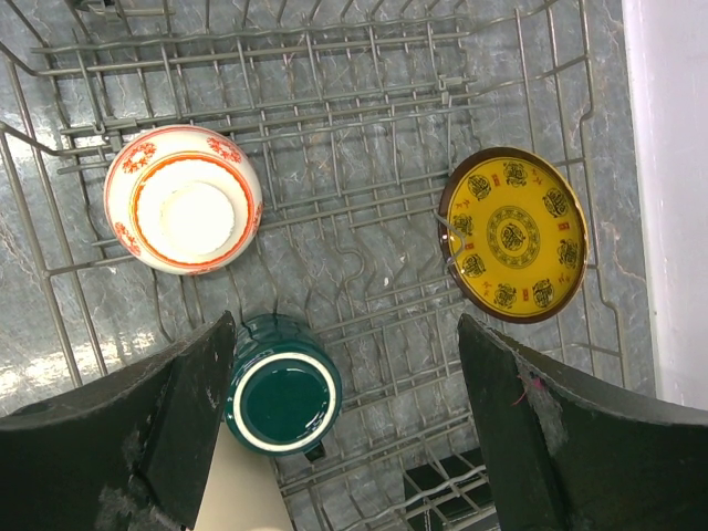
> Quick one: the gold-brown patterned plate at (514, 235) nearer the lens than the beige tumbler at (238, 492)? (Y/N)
N
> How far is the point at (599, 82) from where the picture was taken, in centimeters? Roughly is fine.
It's 49 cm away.
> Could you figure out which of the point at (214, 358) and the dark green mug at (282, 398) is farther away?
Farther: the dark green mug at (282, 398)
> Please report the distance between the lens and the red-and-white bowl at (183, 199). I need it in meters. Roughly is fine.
Depth: 0.28 m.
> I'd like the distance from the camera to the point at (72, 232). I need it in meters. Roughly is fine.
Maybe 0.33 m.
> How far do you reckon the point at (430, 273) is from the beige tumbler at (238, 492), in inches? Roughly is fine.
approx 10 in
